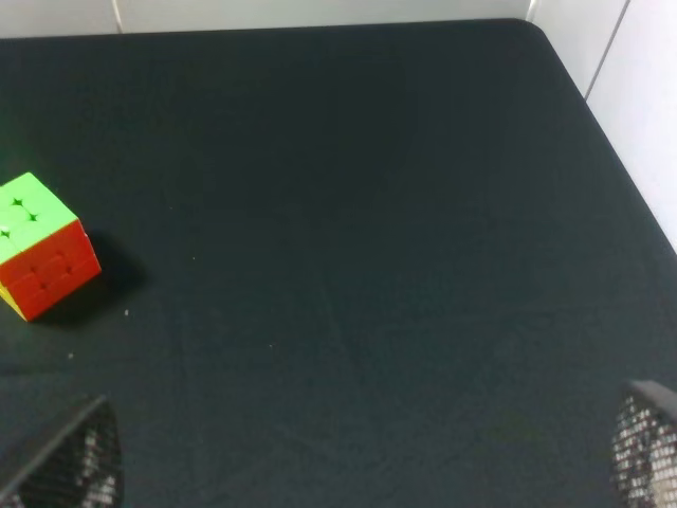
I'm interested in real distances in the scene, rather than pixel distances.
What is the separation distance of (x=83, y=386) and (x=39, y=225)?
9.9cm

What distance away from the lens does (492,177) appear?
1.706 ft

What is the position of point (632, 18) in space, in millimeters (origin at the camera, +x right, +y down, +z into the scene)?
(233, -189, 521)

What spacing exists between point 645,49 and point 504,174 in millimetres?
143

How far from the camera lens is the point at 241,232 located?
0.463 metres

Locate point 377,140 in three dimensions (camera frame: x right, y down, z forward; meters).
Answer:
(0.030, -0.096, 0.539)

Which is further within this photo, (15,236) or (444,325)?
(444,325)

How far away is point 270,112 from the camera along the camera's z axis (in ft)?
1.813

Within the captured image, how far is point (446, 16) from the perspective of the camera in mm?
666

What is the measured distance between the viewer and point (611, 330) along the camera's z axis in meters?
0.431

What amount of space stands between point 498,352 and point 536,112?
26.2 cm

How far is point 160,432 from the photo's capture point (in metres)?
0.363

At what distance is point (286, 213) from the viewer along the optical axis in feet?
1.569

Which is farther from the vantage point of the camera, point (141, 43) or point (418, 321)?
point (141, 43)

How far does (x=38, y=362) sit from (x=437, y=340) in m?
0.244

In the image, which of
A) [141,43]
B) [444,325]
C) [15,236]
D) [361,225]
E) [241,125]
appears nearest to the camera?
[15,236]

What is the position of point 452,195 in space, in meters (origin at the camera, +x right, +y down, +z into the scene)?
(0.087, -0.047, 0.503)

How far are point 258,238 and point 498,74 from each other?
0.990ft

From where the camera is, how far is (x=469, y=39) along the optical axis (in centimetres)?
64.7

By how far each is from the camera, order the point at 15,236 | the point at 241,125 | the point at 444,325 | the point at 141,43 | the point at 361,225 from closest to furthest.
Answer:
the point at 15,236 < the point at 444,325 < the point at 361,225 < the point at 241,125 < the point at 141,43

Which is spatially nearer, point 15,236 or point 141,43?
point 15,236

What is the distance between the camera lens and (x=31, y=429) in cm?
36.1

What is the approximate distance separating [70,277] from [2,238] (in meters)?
0.048
